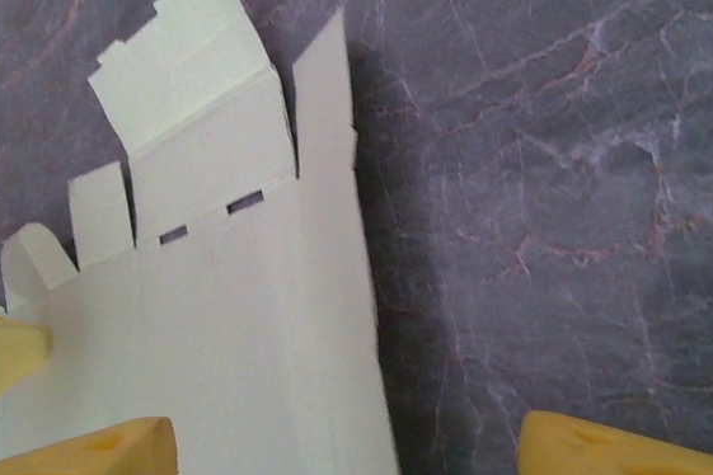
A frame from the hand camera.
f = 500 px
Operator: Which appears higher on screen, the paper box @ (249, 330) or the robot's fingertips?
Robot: the paper box @ (249, 330)
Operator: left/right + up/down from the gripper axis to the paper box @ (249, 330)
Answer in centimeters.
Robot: 3.5 centimeters to the left, then 3.4 centimeters down
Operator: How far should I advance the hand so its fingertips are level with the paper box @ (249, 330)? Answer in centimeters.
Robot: 8.2 centimeters
